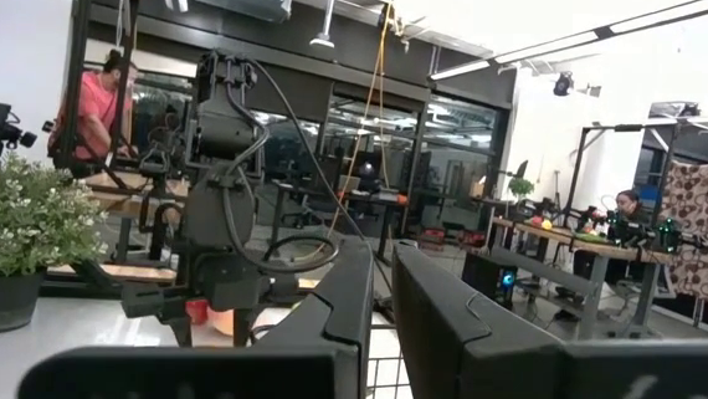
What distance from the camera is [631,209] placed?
9.681 feet

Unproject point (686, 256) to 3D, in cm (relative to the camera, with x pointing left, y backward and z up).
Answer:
(-281.6, -344.4, -48.4)

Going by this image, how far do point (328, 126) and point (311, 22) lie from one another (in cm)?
112.8

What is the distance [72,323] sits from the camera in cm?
54.1

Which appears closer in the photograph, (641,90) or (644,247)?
(644,247)

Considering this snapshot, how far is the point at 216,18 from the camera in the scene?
13.476 ft

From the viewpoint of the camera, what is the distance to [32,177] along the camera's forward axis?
0.492 m

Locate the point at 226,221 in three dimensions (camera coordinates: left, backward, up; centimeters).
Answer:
(10.8, -34.9, -1.9)

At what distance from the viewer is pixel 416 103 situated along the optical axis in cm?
476.2

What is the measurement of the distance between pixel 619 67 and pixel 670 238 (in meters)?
2.163

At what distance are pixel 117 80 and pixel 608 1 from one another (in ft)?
12.364

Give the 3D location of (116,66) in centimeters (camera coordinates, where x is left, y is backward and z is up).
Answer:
(154.7, -263.4, 86.5)

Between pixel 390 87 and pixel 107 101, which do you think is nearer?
pixel 107 101

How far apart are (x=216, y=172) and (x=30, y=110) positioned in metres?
3.030

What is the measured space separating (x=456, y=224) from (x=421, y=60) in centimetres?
197.1

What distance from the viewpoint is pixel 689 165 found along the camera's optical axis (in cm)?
353.1

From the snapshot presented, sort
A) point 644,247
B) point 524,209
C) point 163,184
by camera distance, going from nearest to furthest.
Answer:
point 163,184
point 644,247
point 524,209

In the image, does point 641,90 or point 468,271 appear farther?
point 641,90

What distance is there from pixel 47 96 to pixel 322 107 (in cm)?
248.8

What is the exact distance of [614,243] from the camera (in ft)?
8.523

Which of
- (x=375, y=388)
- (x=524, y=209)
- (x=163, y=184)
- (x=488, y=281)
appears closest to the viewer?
(x=375, y=388)

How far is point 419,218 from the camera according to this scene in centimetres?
476.9

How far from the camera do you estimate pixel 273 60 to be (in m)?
4.287
